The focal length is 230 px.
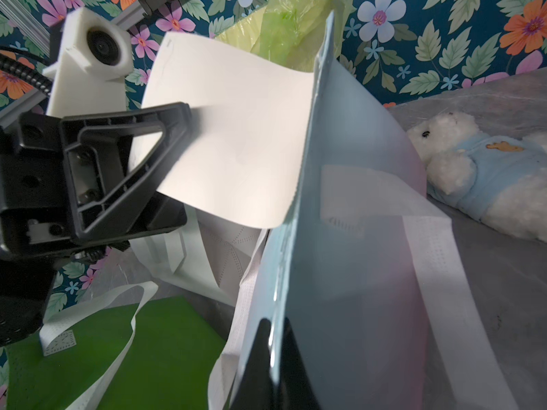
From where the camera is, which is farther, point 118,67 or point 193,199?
point 118,67

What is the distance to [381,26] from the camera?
462 millimetres

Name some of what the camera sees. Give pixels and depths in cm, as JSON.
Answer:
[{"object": "receipt", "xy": [242, 141], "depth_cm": 10.6}, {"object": "teddy bear", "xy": [483, 169], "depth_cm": 28.0}]

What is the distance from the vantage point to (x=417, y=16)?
437 mm

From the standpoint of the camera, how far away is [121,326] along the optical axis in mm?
288

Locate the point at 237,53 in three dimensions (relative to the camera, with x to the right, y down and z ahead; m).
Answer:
(-0.018, -0.071, 0.113)

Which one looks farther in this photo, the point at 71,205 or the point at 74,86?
the point at 74,86

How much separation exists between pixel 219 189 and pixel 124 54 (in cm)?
12.8

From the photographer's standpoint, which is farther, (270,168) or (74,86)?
(74,86)

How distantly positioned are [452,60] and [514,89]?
0.395ft

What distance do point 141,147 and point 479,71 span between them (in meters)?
0.66

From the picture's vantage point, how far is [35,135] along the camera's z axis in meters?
0.10

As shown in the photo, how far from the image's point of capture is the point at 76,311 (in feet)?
0.85

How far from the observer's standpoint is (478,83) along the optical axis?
49.8 centimetres

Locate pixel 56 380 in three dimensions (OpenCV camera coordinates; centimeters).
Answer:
(-20.6, 15.5, 21.6)

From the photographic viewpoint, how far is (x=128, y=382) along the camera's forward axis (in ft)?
0.76

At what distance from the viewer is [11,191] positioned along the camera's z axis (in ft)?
0.32

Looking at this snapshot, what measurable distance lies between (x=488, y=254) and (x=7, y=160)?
46.4cm
